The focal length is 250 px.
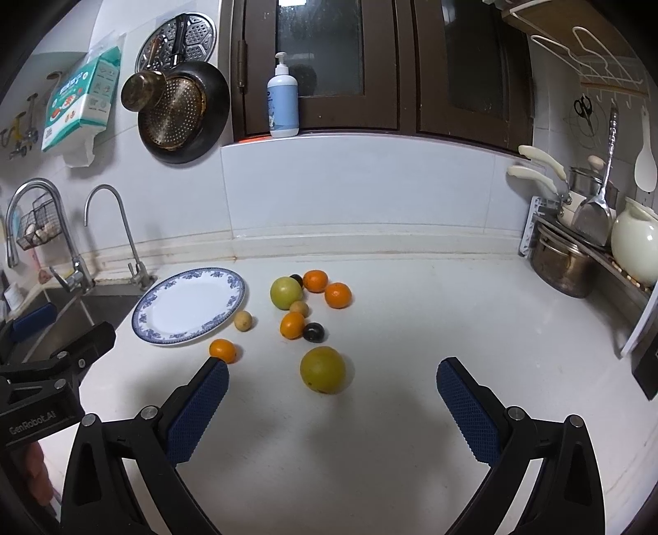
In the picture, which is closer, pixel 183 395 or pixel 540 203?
pixel 183 395

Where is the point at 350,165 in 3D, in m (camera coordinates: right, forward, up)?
(0.035, 0.456, 0.229)

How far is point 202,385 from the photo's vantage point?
8.2cm

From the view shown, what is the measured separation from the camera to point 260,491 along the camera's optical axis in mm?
160

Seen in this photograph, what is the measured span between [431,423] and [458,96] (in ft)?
2.085

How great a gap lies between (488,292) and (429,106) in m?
0.419

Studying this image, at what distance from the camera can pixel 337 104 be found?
0.444 meters

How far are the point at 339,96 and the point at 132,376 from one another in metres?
0.626

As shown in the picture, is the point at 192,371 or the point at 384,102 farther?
the point at 384,102

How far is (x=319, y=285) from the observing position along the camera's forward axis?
1.338ft

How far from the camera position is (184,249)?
20.62 inches

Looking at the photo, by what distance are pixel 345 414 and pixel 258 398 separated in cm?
9.6

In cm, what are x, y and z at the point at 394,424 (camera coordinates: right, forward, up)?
(6.2, 22.3, -14.2)

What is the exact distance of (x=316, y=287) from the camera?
408 millimetres

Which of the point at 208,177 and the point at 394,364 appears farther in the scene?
the point at 208,177

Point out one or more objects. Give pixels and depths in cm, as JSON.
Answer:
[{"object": "large yellow-green fruit", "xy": [323, 369], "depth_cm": 24.1}, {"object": "blue-rimmed white plate", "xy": [189, 305], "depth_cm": 38.9}, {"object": "soap bottle", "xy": [283, 103], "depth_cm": 38.8}, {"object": "small brown fruit", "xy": [243, 320], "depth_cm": 33.4}, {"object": "green apple", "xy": [286, 292], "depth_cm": 36.8}, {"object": "dark plum", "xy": [314, 331], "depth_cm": 31.6}]

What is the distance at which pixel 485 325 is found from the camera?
13.33 inches

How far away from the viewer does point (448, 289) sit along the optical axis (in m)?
0.423
